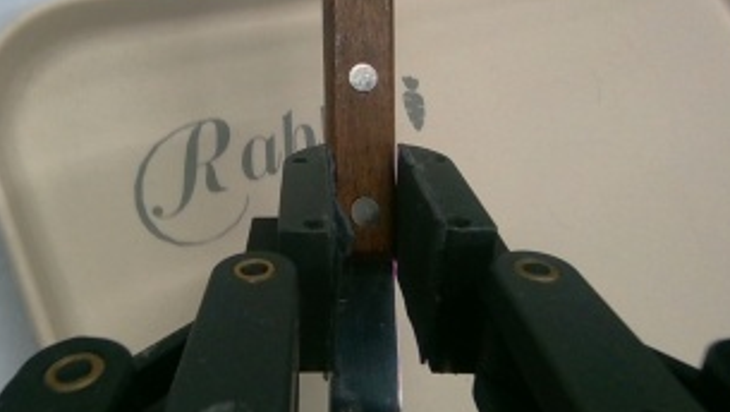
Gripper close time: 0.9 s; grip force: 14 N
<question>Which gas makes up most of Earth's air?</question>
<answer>Nitrogen</answer>
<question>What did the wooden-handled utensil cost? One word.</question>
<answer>Unknown</answer>
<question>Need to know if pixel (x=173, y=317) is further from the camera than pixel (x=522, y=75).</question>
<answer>nope</answer>
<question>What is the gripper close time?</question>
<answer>0.9 s</answer>
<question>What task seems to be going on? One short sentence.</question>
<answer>A gripper is grasping a utensil with a wooden handle.</answer>
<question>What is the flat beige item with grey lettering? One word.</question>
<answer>Tray</answer>
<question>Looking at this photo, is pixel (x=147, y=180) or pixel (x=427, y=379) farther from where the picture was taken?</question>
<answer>pixel (x=427, y=379)</answer>
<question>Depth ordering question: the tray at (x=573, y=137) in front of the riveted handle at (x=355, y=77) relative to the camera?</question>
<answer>nope</answer>
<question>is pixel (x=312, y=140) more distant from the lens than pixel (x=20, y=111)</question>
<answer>yep</answer>
